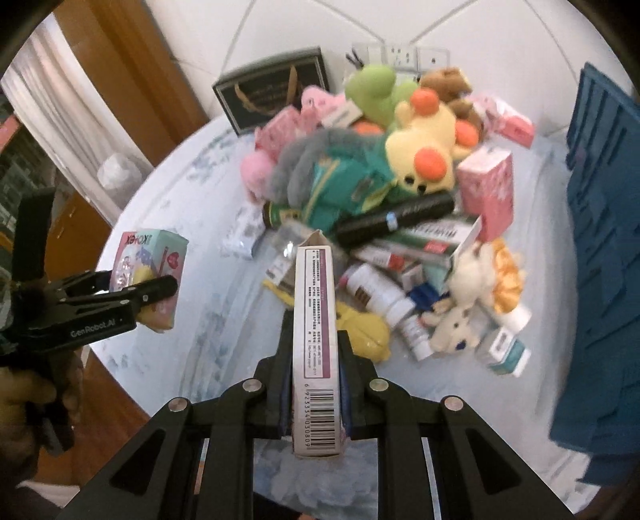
camera proximity the point at (265, 267) vs the point at (112, 307):
the point at (112, 307)
depth to the point at (271, 426):
6 centimetres
depth reading for the point at (330, 221):
28 centimetres
